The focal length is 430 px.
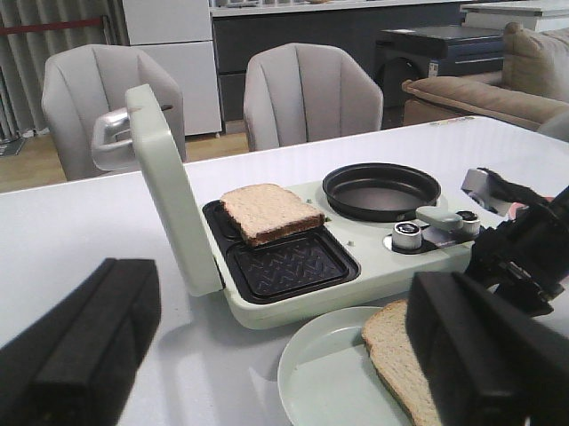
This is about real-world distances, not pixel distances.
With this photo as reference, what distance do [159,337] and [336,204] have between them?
272 millimetres

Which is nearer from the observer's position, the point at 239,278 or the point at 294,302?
the point at 294,302

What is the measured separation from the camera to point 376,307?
50.2 centimetres

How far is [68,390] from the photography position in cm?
7.0

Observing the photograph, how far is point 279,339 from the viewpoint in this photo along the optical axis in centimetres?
46.3

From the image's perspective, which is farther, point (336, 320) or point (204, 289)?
point (336, 320)

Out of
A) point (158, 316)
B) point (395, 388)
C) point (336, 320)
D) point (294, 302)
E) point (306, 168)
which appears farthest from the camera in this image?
point (306, 168)

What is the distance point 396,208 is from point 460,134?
545mm

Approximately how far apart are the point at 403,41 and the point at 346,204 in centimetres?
196.6

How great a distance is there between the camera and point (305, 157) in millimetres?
946

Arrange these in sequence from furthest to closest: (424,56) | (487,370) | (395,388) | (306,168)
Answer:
(424,56)
(306,168)
(395,388)
(487,370)

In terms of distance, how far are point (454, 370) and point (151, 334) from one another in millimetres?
68

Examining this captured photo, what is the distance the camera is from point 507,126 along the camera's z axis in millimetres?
1087

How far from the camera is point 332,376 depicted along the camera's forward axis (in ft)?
1.361

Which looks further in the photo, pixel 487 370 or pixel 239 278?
pixel 239 278

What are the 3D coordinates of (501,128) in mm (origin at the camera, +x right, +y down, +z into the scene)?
(533, -161, 1081)

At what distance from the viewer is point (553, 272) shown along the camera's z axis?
15.48 inches

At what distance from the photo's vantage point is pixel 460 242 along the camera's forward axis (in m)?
0.515

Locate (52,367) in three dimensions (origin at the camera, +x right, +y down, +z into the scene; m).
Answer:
(-0.038, 0.029, 0.073)

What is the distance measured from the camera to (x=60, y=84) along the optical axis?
1.508m

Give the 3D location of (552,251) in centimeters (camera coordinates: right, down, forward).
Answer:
(23.6, 5.2, 38.9)

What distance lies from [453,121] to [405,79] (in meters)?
1.179

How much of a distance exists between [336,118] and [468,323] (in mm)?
1448
